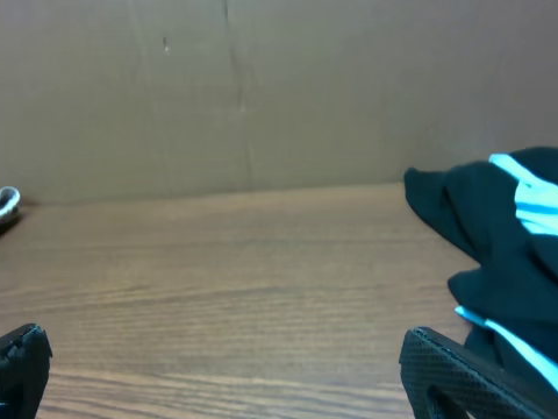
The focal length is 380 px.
viewer distance to the black cloth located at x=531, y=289: 308mm
the black cloth left-right offset from the fingertips: Right: 252mm
